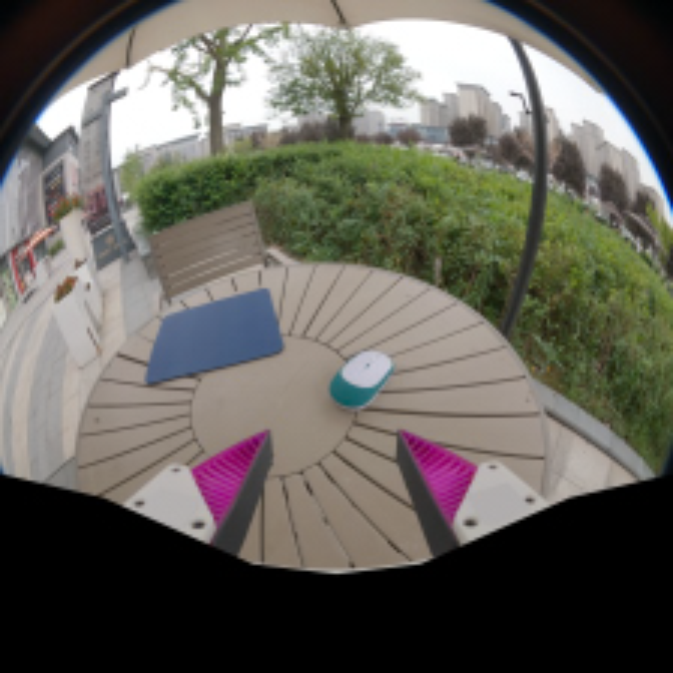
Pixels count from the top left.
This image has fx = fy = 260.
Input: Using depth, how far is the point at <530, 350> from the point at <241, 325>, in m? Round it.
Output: ~1.46 m
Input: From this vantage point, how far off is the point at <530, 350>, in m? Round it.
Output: ~1.18 m
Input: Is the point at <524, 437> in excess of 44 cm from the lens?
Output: no
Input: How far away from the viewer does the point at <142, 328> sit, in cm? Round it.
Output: ~47 cm
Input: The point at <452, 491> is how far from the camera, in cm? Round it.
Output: ~9 cm
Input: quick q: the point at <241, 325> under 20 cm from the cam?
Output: no
